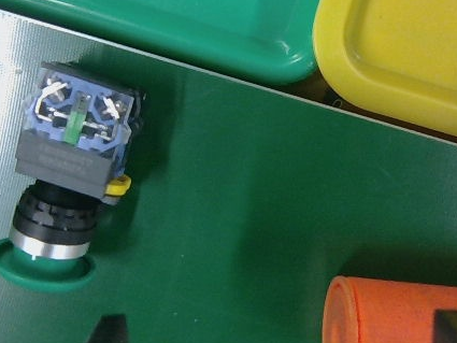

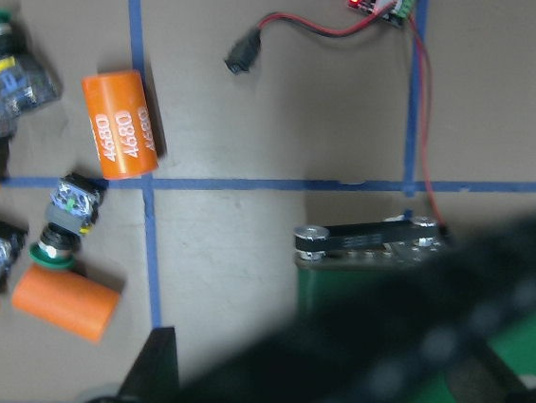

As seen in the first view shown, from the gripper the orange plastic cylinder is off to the right.
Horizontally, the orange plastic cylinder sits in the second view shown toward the left.
